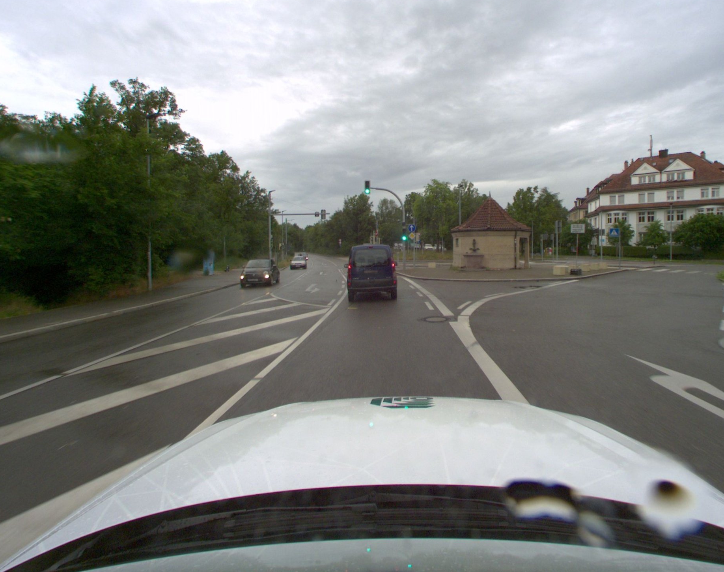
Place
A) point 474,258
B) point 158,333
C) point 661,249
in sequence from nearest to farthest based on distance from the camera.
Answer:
point 158,333 < point 474,258 < point 661,249

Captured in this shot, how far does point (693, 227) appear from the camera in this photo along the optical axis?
4890 centimetres

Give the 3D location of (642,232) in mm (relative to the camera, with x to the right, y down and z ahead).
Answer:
(46318, -8489, 58184)

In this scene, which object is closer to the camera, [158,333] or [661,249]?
[158,333]

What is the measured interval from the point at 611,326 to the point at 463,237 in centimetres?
1741

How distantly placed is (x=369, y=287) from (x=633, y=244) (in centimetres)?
6278

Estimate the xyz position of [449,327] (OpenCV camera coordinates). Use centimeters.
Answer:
(179, 81, 764)

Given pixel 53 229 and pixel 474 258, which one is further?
pixel 474 258

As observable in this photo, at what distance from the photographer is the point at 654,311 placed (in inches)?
374

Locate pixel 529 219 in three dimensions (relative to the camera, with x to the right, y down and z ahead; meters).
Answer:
(21.42, -8.28, 46.38)

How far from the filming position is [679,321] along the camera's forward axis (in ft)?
26.6

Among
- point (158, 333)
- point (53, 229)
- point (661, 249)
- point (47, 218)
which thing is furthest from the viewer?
point (661, 249)

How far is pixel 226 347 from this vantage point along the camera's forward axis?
687cm

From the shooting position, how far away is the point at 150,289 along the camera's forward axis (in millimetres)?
18728

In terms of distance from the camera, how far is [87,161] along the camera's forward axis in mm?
14341

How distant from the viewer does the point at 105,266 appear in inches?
681

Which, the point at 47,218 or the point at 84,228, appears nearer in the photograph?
the point at 47,218

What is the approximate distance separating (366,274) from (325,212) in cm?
3044

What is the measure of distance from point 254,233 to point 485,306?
188 ft

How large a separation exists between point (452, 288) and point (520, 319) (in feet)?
21.3

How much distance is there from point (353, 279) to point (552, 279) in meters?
11.7

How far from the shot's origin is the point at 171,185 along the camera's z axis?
62.7 ft

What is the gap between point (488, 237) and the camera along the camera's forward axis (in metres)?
23.4
